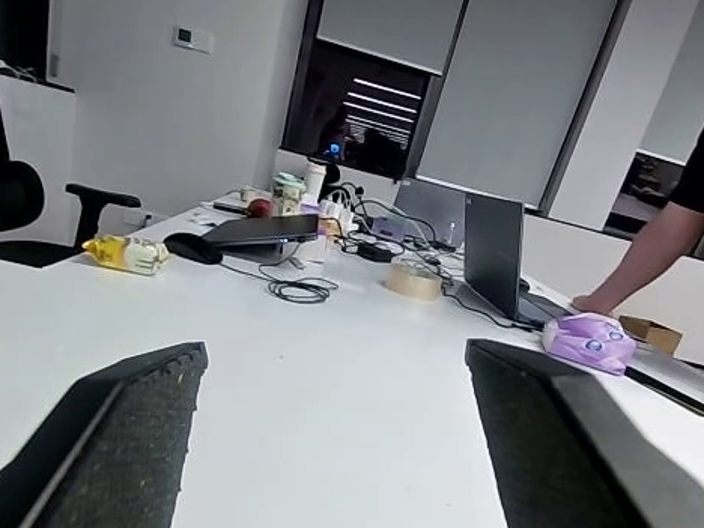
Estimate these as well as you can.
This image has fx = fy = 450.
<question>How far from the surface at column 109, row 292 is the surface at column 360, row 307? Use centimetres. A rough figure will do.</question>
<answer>38</answer>
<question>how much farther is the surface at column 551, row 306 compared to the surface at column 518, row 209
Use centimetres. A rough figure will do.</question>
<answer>22</answer>
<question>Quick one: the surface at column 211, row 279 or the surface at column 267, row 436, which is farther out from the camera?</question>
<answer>surface at column 211, row 279</answer>
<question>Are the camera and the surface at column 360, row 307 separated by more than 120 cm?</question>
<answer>no</answer>
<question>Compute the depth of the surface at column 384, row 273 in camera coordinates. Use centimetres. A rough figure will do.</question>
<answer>107</answer>
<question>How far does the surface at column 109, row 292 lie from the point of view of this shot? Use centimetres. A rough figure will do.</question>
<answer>52</answer>
